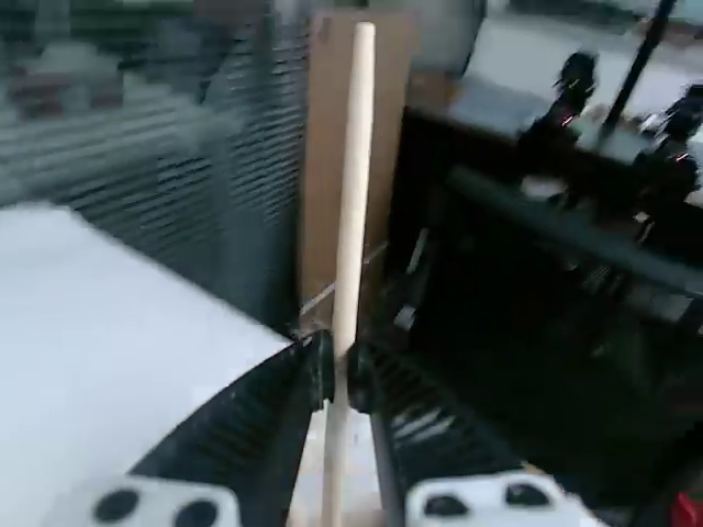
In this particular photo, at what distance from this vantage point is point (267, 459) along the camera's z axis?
86 millimetres

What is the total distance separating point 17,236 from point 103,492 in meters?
0.624

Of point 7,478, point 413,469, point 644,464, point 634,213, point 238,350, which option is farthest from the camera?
point 634,213

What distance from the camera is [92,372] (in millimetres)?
445

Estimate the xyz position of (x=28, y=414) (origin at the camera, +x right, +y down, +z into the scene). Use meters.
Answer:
(-0.271, 0.122, 0.402)

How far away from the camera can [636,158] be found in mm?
1075

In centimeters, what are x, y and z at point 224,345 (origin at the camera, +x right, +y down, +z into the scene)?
(-13.7, 8.2, 49.7)

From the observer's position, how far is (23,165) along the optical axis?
677 mm

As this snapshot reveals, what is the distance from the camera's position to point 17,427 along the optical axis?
39.2cm

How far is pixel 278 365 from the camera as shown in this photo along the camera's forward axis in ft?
0.373

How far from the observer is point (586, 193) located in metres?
1.136

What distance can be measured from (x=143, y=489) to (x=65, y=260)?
0.570m

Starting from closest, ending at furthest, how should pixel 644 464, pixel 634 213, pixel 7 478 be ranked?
pixel 7 478, pixel 644 464, pixel 634 213

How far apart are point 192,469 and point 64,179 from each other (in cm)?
79.6

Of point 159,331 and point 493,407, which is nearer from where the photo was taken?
point 159,331

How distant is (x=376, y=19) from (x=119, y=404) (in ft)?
3.154

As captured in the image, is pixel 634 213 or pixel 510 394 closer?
pixel 510 394

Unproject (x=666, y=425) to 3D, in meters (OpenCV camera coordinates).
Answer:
(0.399, 0.212, 0.651)

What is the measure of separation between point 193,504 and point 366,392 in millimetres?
51

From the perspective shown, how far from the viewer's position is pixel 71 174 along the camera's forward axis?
2.454 feet

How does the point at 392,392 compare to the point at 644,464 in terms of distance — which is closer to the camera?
the point at 392,392

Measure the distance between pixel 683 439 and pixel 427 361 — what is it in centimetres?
35.4

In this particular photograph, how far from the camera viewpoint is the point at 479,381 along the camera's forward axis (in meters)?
0.755
